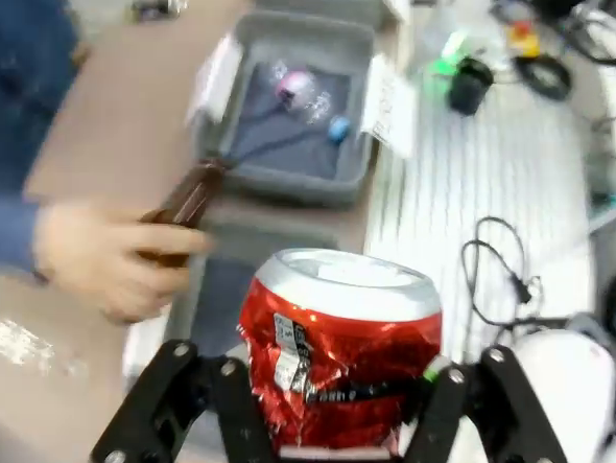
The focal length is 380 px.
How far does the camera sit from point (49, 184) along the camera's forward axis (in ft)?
1.816

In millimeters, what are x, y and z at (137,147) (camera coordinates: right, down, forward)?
(-279, -137, 567)

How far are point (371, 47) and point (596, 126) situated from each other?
0.605m

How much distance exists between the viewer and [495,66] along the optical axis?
75.5cm

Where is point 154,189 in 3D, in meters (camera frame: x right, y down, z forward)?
(-0.234, -0.064, 0.542)

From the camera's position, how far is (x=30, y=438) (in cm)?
42.0

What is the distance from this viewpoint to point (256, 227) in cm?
46.2

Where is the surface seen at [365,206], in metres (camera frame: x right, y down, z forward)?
(0.082, -0.035, 0.529)

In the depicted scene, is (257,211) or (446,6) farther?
(446,6)

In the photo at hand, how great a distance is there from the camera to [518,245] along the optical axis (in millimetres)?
647

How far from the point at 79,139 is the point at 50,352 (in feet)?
1.207

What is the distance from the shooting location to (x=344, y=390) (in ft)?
0.329

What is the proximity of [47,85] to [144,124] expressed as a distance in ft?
0.816

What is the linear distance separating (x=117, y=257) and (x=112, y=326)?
0.843 feet

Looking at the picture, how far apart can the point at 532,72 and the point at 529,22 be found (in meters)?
0.136

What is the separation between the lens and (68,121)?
59.3cm

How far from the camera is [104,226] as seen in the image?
286mm

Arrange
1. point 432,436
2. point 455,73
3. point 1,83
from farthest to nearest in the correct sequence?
1. point 455,73
2. point 1,83
3. point 432,436

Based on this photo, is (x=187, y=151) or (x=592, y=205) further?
(x=592, y=205)

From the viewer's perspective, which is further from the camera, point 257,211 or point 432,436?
point 257,211

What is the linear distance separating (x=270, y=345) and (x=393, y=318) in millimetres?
36

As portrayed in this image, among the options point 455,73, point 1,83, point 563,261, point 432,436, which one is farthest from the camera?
point 455,73

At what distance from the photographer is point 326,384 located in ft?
0.327
